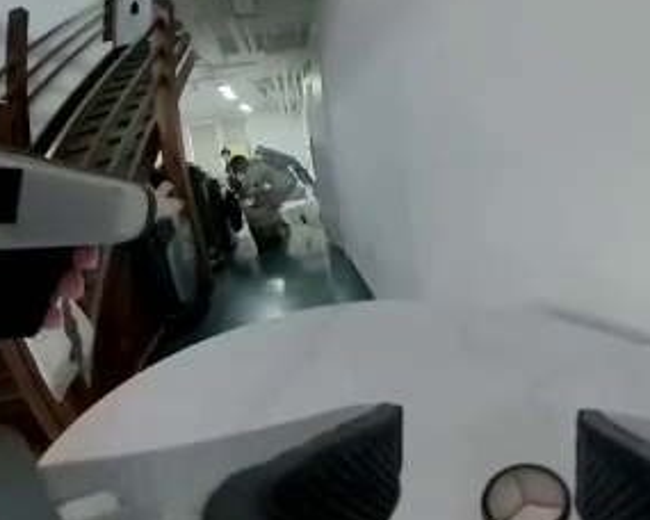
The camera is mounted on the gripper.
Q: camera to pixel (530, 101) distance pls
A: 1.2 ft
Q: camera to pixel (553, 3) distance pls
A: 0.9 ft
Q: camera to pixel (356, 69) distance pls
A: 4.6 ft
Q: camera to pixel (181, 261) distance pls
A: 7.4 ft
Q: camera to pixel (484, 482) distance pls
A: 0.6 ft
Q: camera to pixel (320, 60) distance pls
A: 8.5 ft
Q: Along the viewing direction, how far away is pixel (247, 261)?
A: 11.4 ft
